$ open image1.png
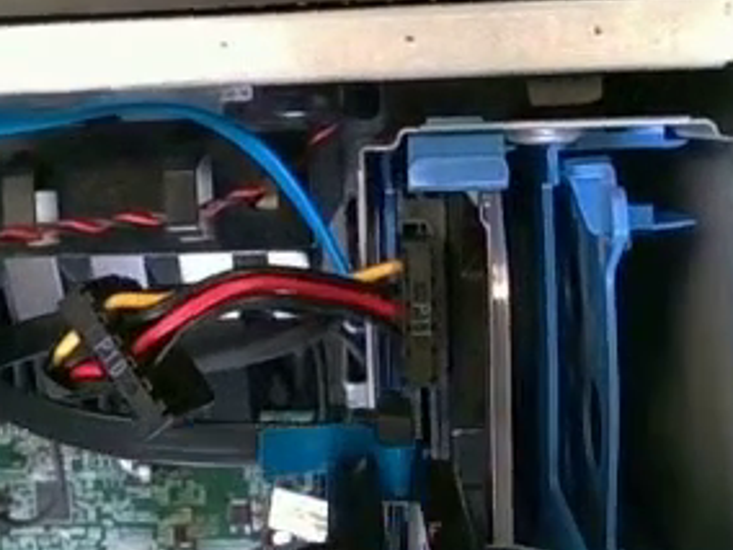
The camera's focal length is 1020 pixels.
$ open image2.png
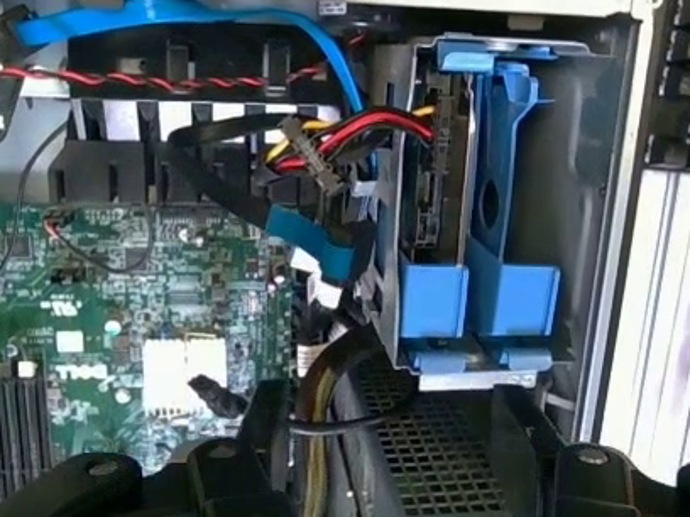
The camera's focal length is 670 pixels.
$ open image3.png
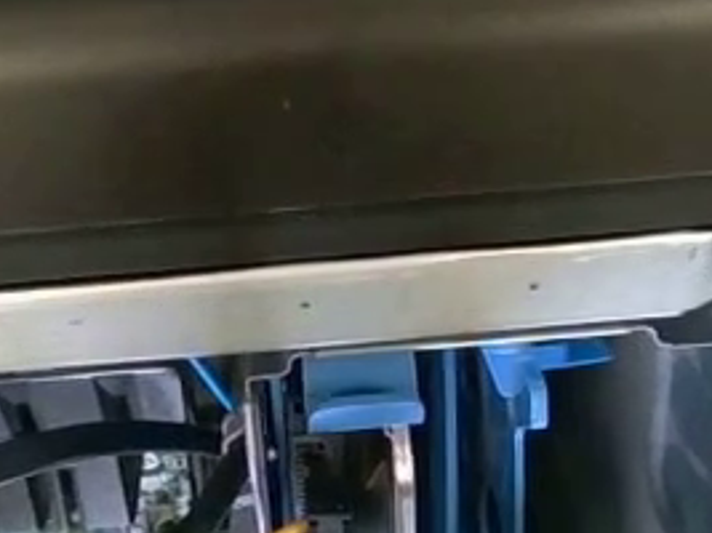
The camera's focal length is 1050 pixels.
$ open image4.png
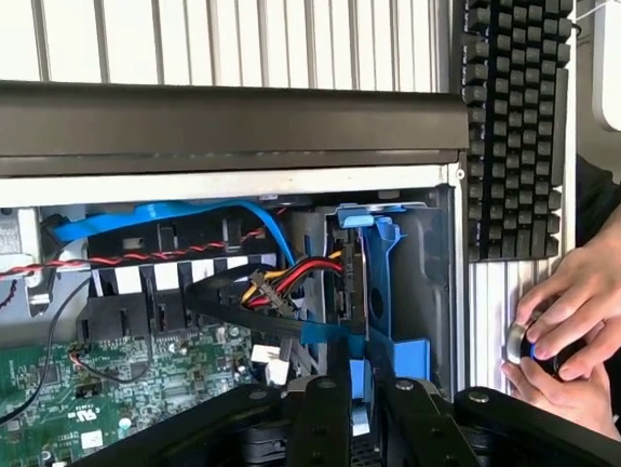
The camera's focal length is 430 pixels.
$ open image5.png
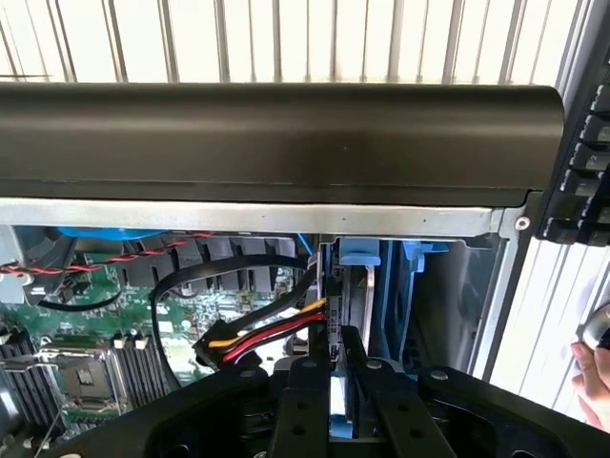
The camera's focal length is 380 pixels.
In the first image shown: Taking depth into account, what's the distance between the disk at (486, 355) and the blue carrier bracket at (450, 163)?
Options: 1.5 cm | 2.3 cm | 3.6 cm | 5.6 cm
3.6 cm
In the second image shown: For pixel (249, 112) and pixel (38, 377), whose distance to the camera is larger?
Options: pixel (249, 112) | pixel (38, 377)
pixel (38, 377)
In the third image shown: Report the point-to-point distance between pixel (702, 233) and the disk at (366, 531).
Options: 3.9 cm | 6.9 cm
6.9 cm
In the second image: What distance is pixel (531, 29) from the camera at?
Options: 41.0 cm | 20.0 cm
20.0 cm
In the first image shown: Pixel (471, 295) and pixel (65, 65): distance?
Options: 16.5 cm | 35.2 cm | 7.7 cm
7.7 cm
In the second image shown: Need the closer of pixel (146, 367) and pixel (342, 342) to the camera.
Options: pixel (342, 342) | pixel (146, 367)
pixel (342, 342)
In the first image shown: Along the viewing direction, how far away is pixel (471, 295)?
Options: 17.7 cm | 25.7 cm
17.7 cm
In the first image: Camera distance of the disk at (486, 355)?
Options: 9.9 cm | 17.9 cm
17.9 cm
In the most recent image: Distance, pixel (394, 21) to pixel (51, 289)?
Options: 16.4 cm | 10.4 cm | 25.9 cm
25.9 cm
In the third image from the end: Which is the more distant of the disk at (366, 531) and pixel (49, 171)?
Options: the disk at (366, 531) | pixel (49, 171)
the disk at (366, 531)
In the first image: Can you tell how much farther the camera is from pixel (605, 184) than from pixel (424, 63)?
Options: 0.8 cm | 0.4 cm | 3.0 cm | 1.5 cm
3.0 cm
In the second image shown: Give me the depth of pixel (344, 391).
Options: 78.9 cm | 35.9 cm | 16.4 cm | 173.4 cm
35.9 cm
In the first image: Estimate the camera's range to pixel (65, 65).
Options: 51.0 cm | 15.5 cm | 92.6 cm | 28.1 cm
15.5 cm
